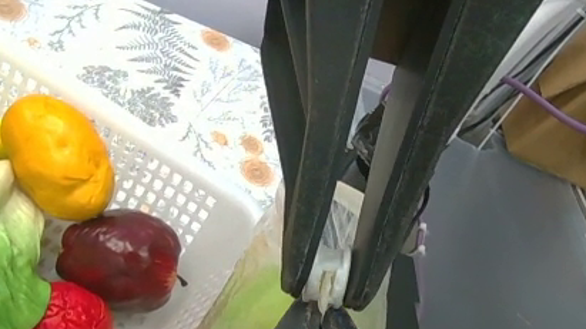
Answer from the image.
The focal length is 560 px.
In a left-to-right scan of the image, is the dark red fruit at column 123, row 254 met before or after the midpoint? before
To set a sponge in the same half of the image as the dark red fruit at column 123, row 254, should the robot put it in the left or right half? left
